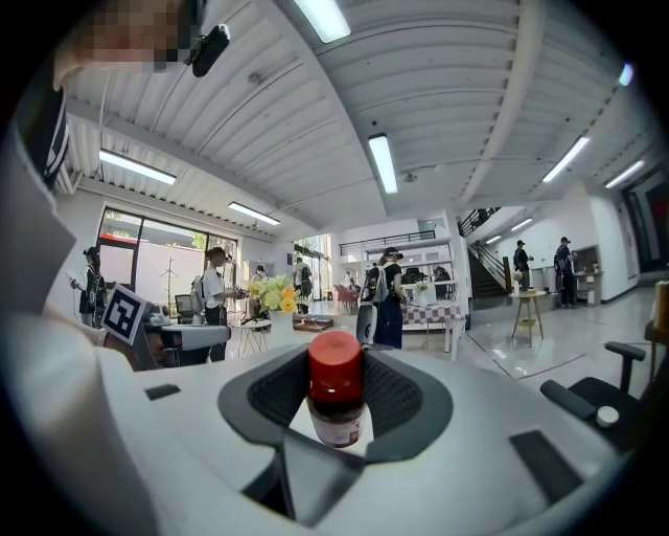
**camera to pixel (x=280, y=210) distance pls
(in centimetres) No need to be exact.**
~320 centimetres

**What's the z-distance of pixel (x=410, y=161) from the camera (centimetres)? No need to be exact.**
~210 centimetres

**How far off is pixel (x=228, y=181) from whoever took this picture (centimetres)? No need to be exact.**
~208 centimetres

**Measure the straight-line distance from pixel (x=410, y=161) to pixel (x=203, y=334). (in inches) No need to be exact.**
~115 inches

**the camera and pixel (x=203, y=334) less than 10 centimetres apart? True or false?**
false

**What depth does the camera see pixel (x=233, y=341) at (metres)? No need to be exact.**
~2.63 metres

